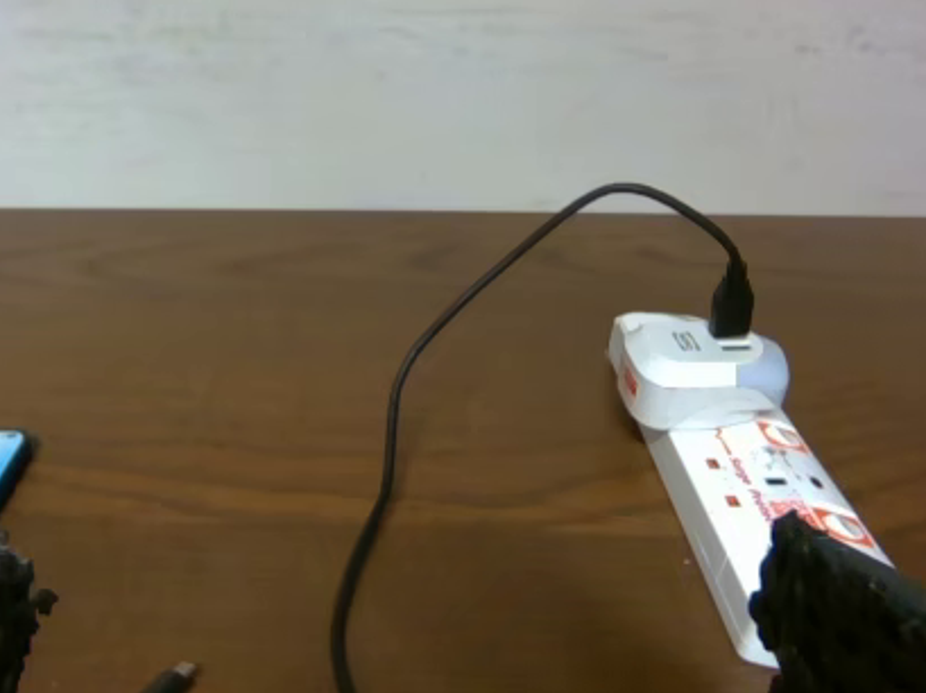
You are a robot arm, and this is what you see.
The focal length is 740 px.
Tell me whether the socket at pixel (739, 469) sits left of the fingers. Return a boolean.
false
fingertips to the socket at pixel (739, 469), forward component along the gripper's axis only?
181mm
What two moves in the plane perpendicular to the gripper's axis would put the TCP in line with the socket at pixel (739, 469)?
right 150mm and down 101mm
